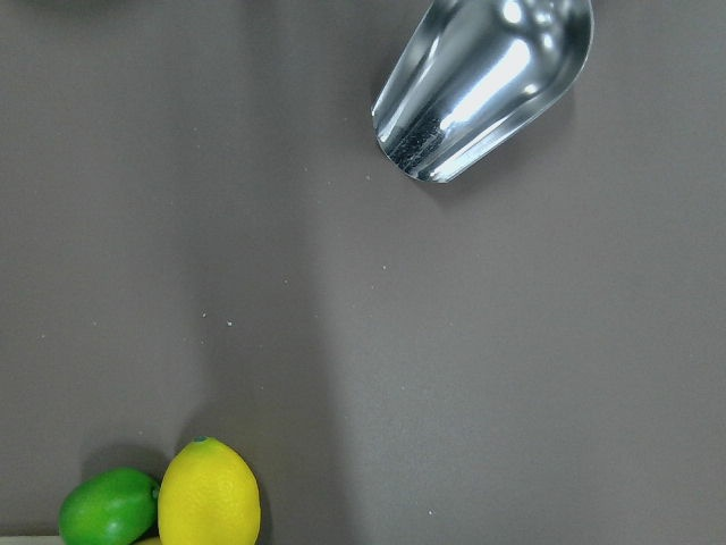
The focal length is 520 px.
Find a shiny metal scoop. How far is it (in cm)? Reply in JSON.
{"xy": [482, 65], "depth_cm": 32.7}
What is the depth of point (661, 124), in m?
0.347
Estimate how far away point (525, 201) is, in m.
0.357
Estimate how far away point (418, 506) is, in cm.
37.9
